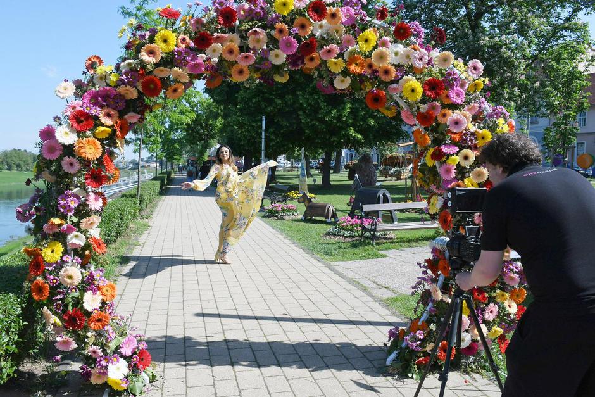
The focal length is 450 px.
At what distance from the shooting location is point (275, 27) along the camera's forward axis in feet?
13.4

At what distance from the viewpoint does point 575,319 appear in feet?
6.79

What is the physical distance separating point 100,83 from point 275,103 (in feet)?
73.2

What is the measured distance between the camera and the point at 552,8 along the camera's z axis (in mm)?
21516

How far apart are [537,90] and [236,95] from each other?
15648 millimetres

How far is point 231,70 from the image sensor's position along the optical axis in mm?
4180

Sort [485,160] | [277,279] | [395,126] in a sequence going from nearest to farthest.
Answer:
[485,160] → [277,279] → [395,126]

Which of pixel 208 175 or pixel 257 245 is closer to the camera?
pixel 208 175

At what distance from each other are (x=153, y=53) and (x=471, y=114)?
2821mm

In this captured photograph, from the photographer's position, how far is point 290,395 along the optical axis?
3.58 metres

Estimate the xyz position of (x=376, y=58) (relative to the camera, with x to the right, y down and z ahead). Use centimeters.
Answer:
(71, -125, 405)

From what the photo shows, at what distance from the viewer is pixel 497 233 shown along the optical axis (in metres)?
2.25

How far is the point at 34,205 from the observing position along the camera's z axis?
367cm

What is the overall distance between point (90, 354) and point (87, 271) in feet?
2.13

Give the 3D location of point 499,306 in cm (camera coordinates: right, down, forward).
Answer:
(182, 97, 407)

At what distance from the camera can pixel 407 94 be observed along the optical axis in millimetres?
3998

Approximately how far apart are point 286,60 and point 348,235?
284 inches

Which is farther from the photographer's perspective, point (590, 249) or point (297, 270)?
point (297, 270)

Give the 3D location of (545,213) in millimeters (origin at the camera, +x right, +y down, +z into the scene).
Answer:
(1144, 70, 2088)

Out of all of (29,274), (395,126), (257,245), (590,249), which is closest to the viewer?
(590,249)

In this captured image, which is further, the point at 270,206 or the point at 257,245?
the point at 270,206

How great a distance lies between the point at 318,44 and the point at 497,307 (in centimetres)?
289

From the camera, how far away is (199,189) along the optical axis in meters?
7.52
